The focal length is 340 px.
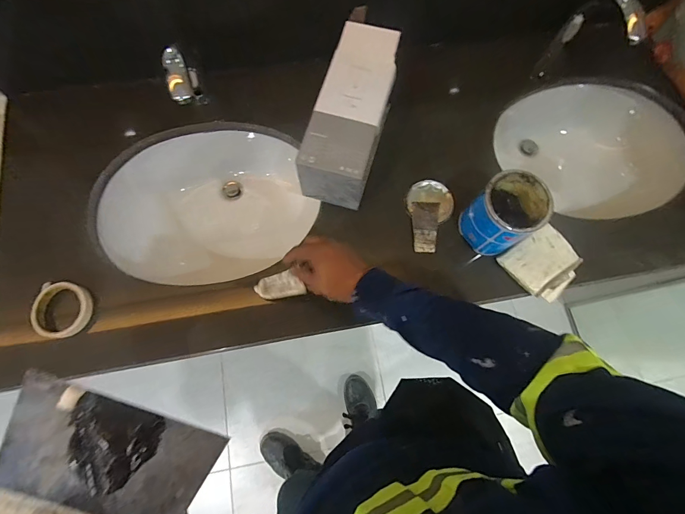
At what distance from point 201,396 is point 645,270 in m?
1.478

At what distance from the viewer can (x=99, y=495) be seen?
0.591 feet

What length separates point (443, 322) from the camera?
1.332ft

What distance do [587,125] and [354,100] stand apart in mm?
659

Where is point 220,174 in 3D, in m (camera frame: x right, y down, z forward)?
(-0.311, -0.212, 0.875)

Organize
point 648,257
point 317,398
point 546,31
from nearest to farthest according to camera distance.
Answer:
1. point 546,31
2. point 648,257
3. point 317,398

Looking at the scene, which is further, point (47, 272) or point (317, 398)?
point (317, 398)

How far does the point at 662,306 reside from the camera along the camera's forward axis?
70.50 inches

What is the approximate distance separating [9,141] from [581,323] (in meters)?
1.899

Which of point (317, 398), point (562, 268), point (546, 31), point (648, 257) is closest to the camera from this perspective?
point (562, 268)

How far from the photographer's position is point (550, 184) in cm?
96.0

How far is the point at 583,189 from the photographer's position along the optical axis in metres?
0.917

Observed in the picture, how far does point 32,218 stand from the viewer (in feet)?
2.156

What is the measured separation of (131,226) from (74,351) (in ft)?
0.962

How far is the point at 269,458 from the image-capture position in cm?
122.4

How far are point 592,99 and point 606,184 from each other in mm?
214

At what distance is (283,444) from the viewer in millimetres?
1215

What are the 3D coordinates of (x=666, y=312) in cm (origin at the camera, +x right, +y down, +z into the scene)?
(170.8, 29.3, 179.1)

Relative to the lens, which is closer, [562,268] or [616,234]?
[562,268]

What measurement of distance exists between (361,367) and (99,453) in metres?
1.264

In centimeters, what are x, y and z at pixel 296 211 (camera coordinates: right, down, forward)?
(-11.5, -11.3, 85.1)

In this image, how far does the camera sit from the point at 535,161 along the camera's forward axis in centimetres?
96.6

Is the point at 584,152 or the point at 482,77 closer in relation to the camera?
the point at 482,77
